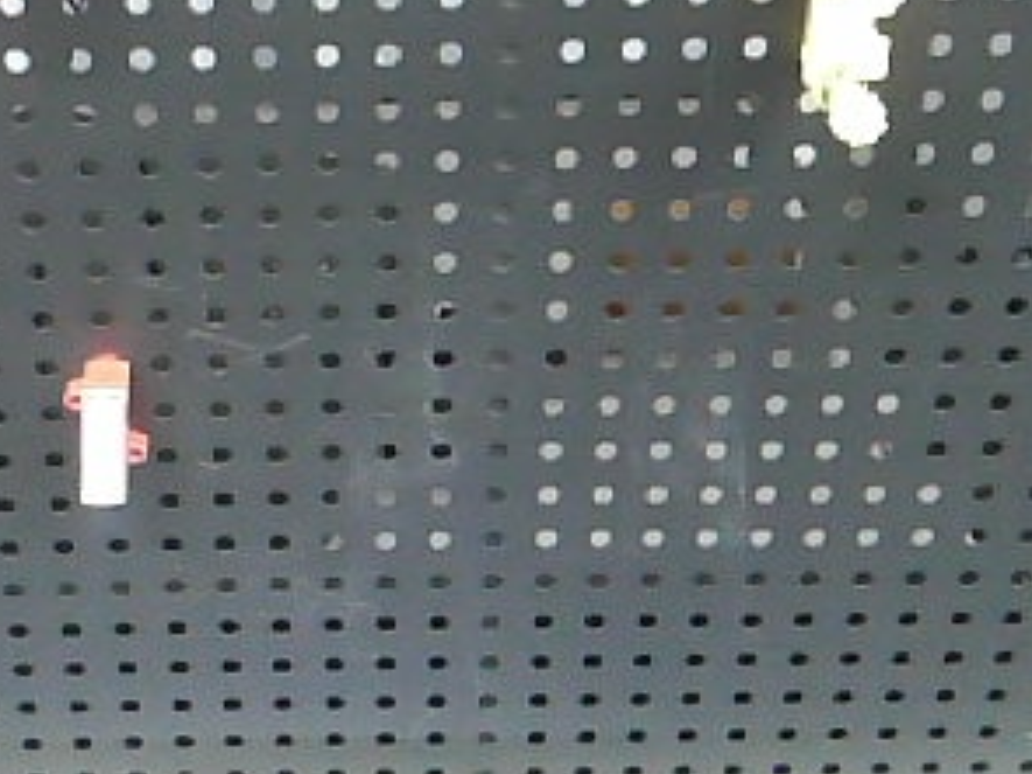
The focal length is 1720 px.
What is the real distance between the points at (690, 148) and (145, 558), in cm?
20.2
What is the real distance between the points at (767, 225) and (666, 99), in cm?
4.8
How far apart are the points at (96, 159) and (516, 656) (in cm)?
20.9
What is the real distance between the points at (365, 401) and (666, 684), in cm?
14.2
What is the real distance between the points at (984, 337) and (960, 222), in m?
0.038
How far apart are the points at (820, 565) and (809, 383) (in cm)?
6.7
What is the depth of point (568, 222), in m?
0.465
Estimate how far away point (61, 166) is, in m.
0.452
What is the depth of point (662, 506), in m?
0.504
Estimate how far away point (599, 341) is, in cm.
48.0
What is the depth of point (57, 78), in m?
0.440
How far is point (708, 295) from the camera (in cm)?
47.3
